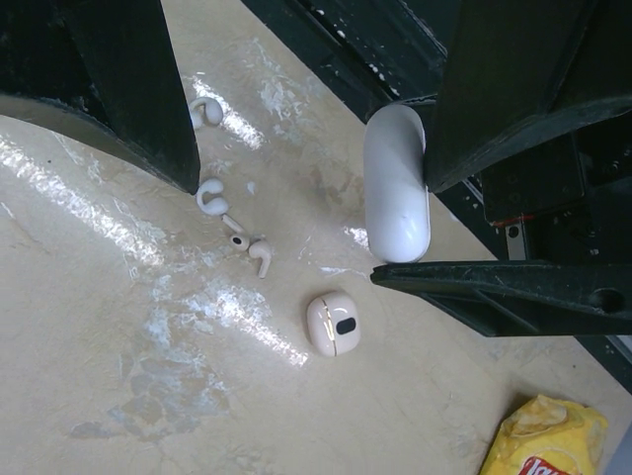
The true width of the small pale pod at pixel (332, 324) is 1.7 inches.
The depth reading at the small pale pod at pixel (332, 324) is 12.7 inches.
